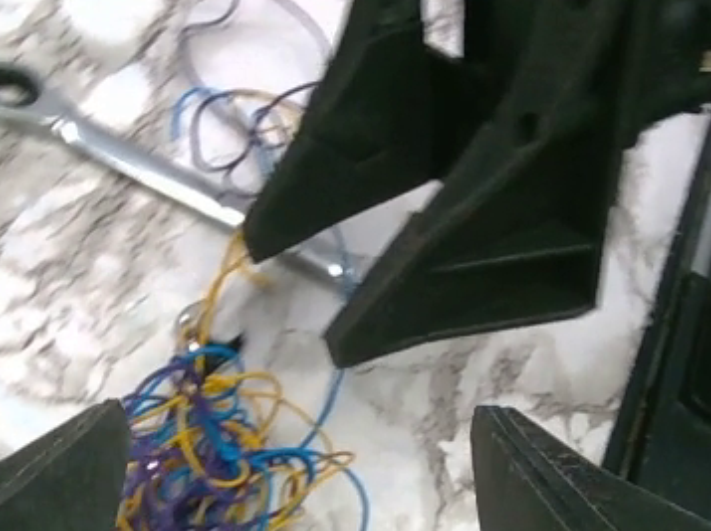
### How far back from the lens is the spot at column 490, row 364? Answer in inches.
About 15 in.

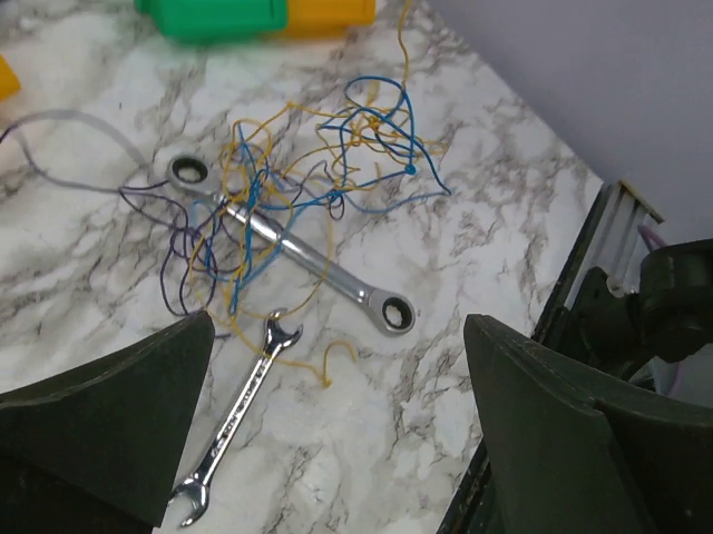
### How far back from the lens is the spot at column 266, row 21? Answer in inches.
About 16 in.

